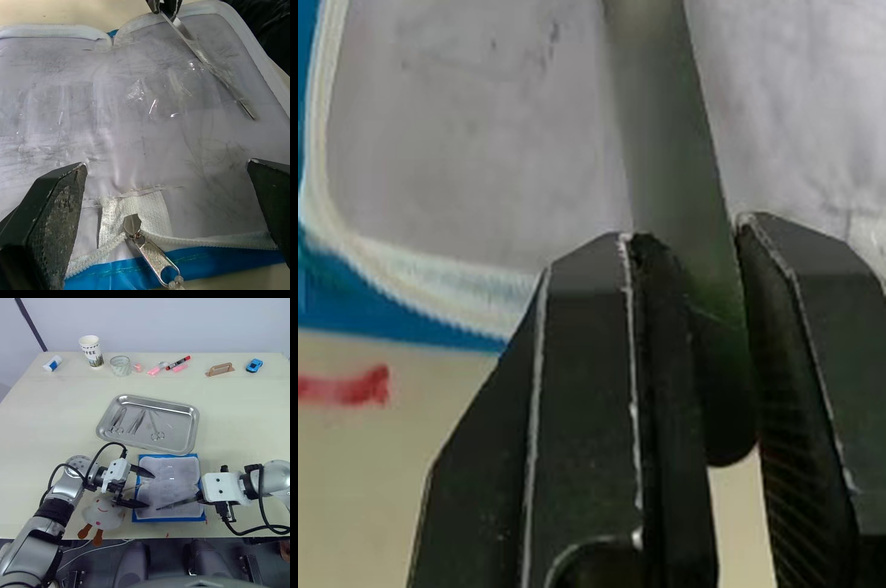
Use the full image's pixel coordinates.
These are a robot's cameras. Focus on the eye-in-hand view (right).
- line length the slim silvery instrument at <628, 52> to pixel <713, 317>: 39 millimeters
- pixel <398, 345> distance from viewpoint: 135 millimeters
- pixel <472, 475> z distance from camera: 66 millimeters
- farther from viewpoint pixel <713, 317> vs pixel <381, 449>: Pixel <381, 449>
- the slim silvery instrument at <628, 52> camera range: 116 millimeters
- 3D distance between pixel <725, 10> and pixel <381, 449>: 80 millimeters
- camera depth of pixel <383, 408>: 135 millimeters
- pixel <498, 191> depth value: 131 millimeters
